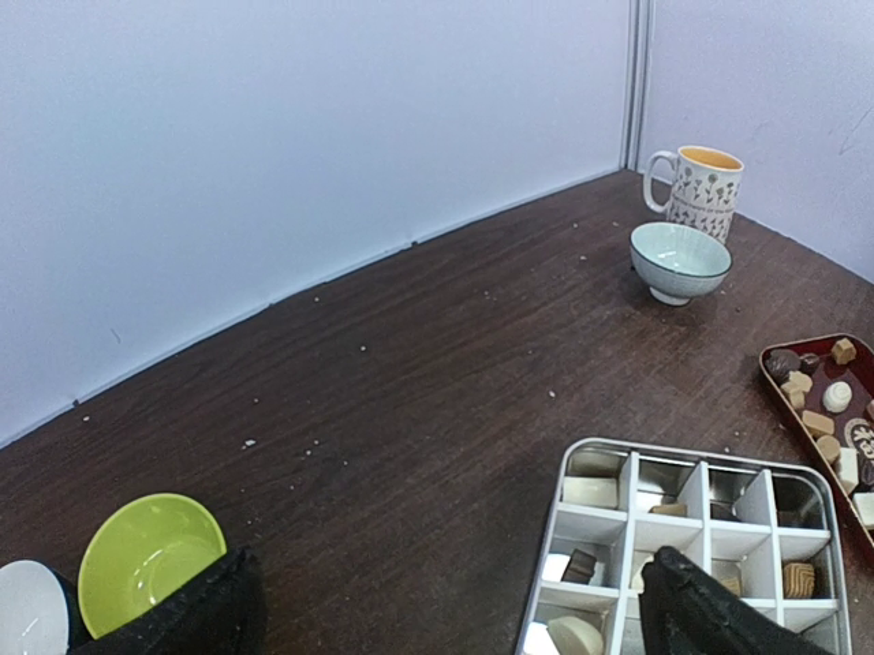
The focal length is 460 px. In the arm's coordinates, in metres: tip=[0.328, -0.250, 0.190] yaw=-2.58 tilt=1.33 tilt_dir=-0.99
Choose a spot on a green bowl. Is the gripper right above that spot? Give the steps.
Green bowl: at (161, 538)
Going straight down, the gripper lands: below the picture
Gap right in the picture ≈ -0.212 m
Gap up in the picture ≈ 0.073 m
Picture right, in the arm's axes = (cos(yaw), sin(yaw)) = (cos(-2.58), sin(-2.58)) = (-0.846, -0.533)
Picture up, in the arm's axes = (-sin(yaw), cos(yaw)) = (0.533, -0.846)
Move = gap right · picture right + gap up · picture up = -0.212 · (-0.846, -0.533) + 0.073 · (0.533, -0.846) = (0.218, 0.051) m
Goal = tip + move = (0.328, -0.250) + (0.218, 0.051) = (0.546, -0.199) m
Length of the move = √(0.218² + 0.051²) = 0.224 m
Lined up (within 0.02 m)? 0.224 ≥ 0.02, so no
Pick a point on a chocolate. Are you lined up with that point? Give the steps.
Chocolate: at (784, 360)
Going straight down, the gripper lands: below the picture
Gap right in the picture ≈ 0.290 m
Gap up in the picture ≈ 0.218 m
Picture right, in the arm's axes = (cos(yaw), sin(yaw)) = (cos(-2.58), sin(-2.58)) = (-0.846, -0.533)
Picture up, in the arm's axes = (-sin(yaw), cos(yaw)) = (0.533, -0.846)
Move = gap right · picture right + gap up · picture up = 0.290 · (-0.846, -0.533) + 0.218 · (0.533, -0.846) = (-0.129, -0.339) m
Goal = tip + move = (0.328, -0.250) + (-0.129, -0.339) = (0.199, -0.589) m
Length of the move = √((-0.129)² + (-0.339)²) = 0.363 m
Lined up (within 0.02 m)? 0.363 ≥ 0.02, so no
